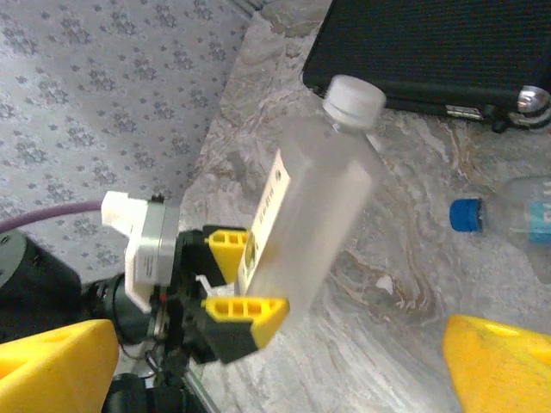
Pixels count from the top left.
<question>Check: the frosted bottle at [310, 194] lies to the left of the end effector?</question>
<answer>no</answer>
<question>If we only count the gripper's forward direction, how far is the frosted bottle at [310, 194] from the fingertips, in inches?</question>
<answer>4.4 inches</answer>
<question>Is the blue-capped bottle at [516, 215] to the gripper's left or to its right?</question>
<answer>right</answer>
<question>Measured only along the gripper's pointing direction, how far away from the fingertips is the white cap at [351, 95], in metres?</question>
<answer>0.117 metres</answer>
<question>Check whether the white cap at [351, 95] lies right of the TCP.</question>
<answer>yes</answer>
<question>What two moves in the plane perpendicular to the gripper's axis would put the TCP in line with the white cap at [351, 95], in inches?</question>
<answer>right by 1.5 inches, then up by 1.9 inches</answer>
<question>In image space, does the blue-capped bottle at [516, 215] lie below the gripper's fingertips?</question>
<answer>no</answer>
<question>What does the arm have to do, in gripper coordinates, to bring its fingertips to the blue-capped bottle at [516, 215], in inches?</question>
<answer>right by 7.3 inches, then down by 1.7 inches, then forward by 6.3 inches</answer>
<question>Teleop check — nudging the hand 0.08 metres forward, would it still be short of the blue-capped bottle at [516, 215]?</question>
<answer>yes</answer>
